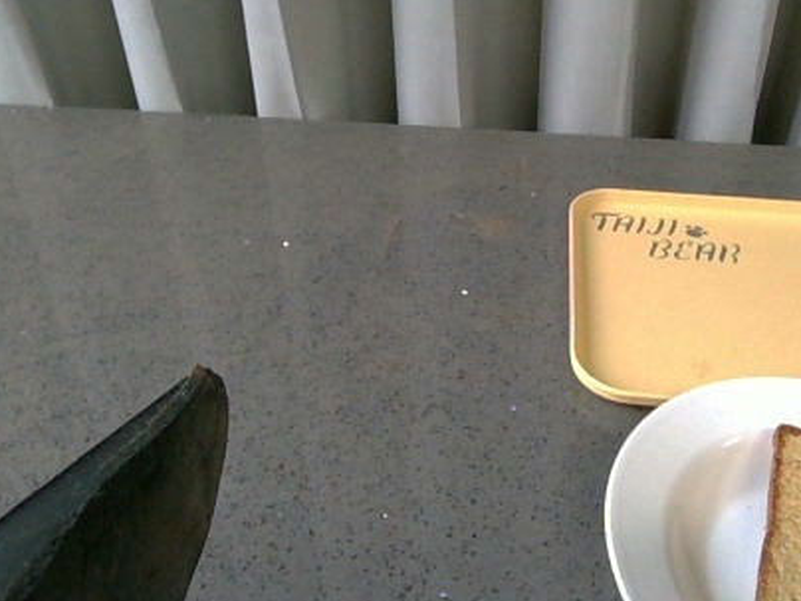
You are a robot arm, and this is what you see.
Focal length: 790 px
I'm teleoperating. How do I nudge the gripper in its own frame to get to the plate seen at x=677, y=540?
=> 84 mm to the right, then 222 mm down, then 155 mm forward
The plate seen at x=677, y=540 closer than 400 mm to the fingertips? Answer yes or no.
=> yes
